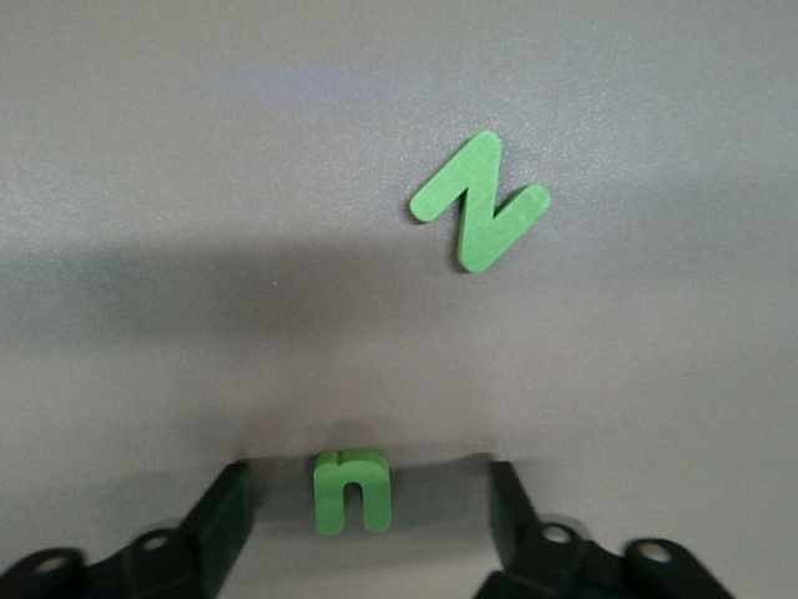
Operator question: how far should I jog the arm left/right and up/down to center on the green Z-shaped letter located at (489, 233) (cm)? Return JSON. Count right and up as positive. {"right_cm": 3.5, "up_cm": 8.1}
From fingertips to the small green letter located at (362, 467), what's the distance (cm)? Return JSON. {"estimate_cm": 2.3}
